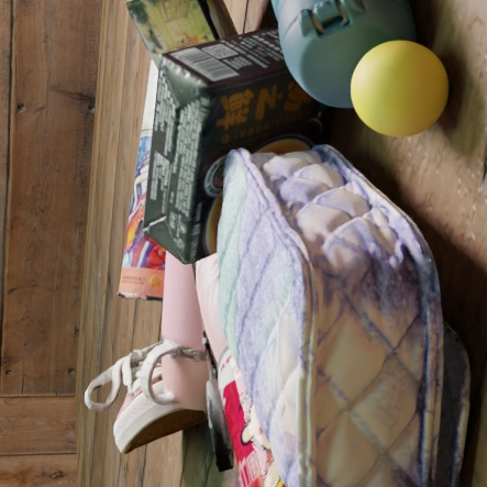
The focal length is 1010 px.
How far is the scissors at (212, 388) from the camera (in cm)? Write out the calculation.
Edges: (195, 265), (228, 470)
Actual size across the line of sight: about 15.0 cm
Size in the image = sqrt((228 - 195)^2 + (470 - 265)^2) = 208 px
Depth = focal length * actual size / size in the image = 1010 * 15.0 / 208 = 72.8 cm
